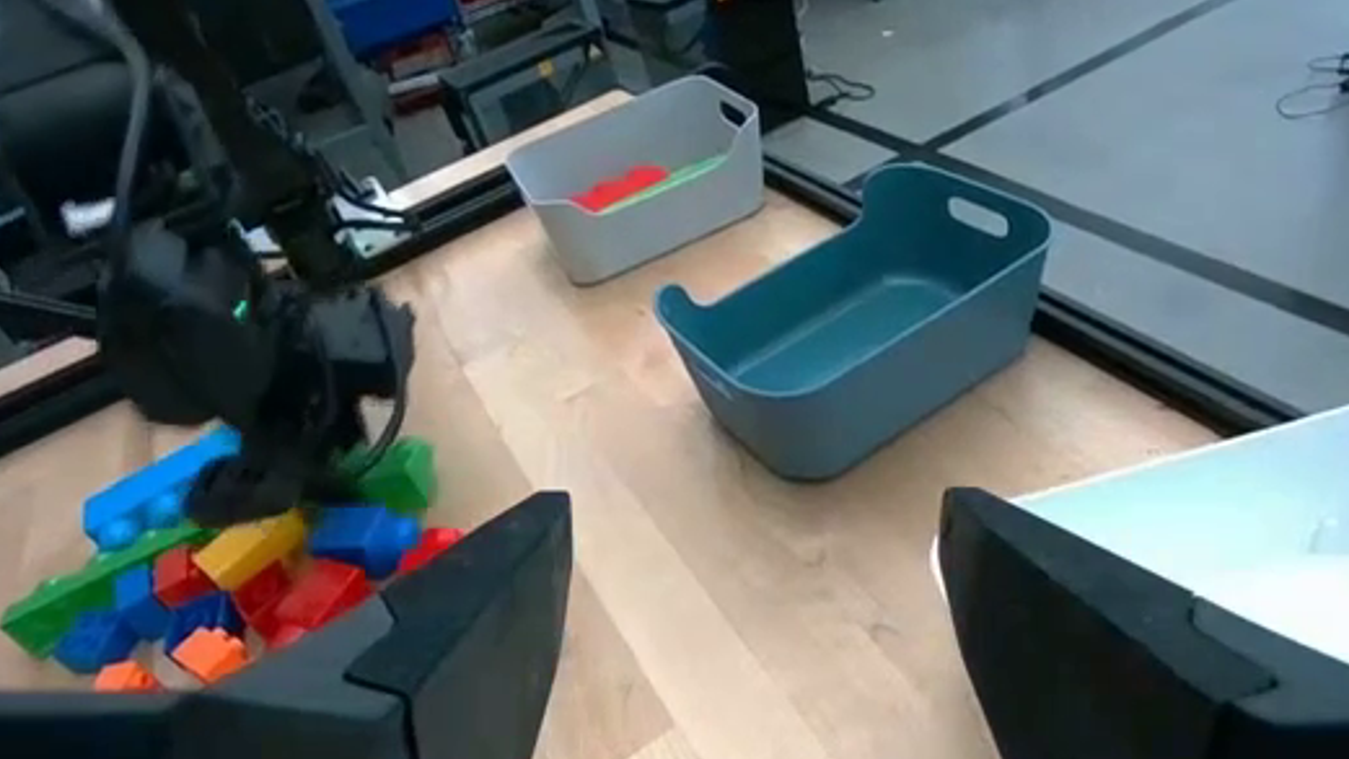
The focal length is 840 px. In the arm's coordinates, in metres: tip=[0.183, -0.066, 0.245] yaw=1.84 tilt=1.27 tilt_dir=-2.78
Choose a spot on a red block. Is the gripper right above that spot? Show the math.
Red block: pixel (332, 584)
Spot straight below the gripper: below the image
Offset right in the image ~ -0.265 m
Offset up in the image ~ 0.205 m
Image right, in the arm's axes = (cos(yaw), sin(yaw)) = (cos(1.84), sin(1.84)) = (-0.266, 0.964)
Image up, in the arm's axes = (-sin(yaw), cos(yaw)) = (-0.964, -0.266)
Move = offset right * image right + offset up * image up = -0.265 * (-0.266, 0.964) + 0.205 * (-0.964, -0.266) = (-0.127, -0.310) m
Target = tip + move = (0.183, -0.066) + (-0.127, -0.310) = (0.056, -0.376) m
Distance to move = sqrt((-0.127)**2 + (-0.310)**2) = 0.335 m
Lined up (within 0.02 m)? 0.335 >= 0.02, so no
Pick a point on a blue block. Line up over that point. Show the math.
Blue block: pixel (361, 537)
Spot straight below the gripper: below the image
Offset right in the image ~ -0.247 m
Offset up in the image ~ 0.222 m
Image right, in the arm's axes = (cos(yaw), sin(yaw)) = (cos(1.84), sin(1.84)) = (-0.266, 0.964)
Image up, in the arm's axes = (-sin(yaw), cos(yaw)) = (-0.964, -0.266)
Move = offset right * image right + offset up * image up = -0.247 * (-0.266, 0.964) + 0.222 * (-0.964, -0.266) = (-0.148, -0.297) m
Target = tip + move = (0.183, -0.066) + (-0.148, -0.297) = (0.035, -0.363) m
Distance to move = sqrt((-0.148)**2 + (-0.297)**2) = 0.332 m
Lined up to begin with (within 0.02 m)? 0.332 >= 0.02, so no
